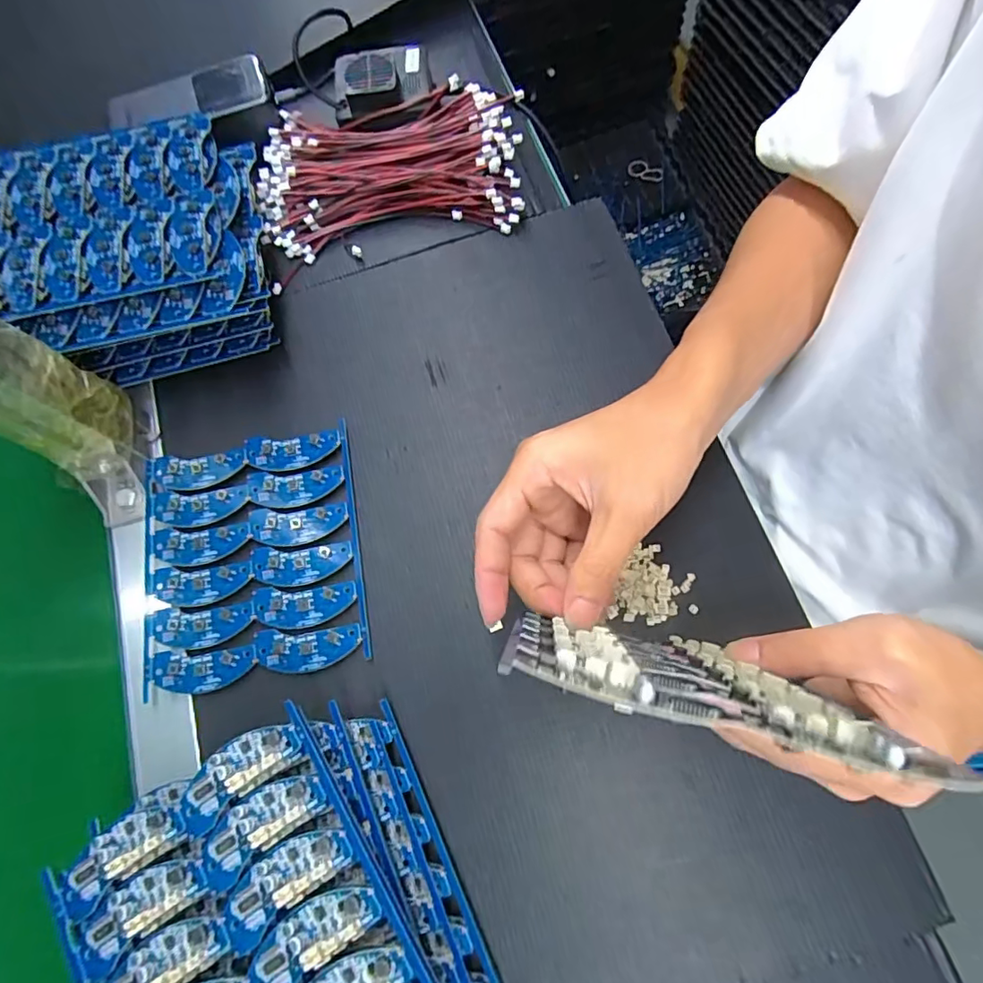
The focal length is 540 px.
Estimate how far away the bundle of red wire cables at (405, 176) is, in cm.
42.3
